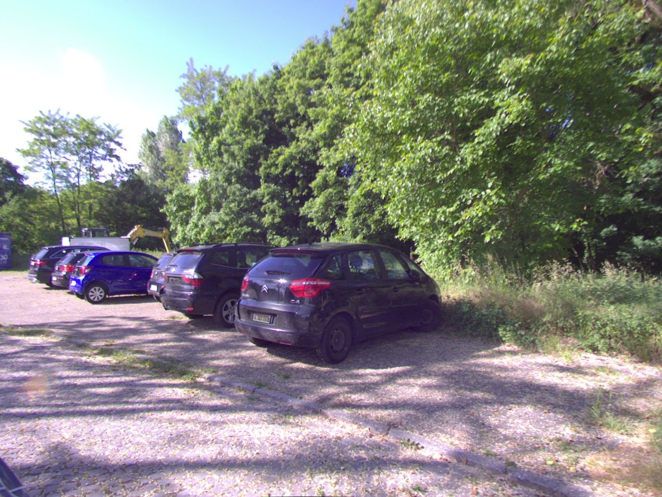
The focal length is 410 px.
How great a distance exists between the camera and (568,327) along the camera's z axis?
716 centimetres

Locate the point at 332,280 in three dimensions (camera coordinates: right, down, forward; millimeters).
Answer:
(14, 424, 5726)

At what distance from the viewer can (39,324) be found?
8.40 metres

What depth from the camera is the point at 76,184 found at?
137 feet

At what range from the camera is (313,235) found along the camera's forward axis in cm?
2830

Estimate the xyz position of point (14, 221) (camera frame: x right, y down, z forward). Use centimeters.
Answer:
(-3907, -321, 4901)

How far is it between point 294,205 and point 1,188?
184 feet

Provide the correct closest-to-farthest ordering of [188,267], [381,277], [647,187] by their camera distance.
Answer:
[381,277]
[188,267]
[647,187]

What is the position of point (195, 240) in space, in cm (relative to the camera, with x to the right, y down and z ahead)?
(-1006, -57, 3003)

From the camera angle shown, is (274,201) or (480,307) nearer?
(480,307)

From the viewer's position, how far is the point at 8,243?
27721 millimetres

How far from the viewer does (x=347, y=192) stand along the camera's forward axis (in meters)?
23.6

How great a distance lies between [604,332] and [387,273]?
131 inches

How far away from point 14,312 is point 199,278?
5748 mm

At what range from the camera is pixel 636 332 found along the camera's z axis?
619 centimetres

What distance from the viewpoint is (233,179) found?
2827 centimetres

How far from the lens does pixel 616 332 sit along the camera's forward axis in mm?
6361

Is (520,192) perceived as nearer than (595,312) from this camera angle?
No

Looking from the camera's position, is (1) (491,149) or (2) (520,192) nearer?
(1) (491,149)

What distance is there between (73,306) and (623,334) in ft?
40.0

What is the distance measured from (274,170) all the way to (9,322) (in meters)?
19.4

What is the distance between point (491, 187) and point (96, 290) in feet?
37.7

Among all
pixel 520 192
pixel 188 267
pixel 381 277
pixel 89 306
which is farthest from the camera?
pixel 520 192
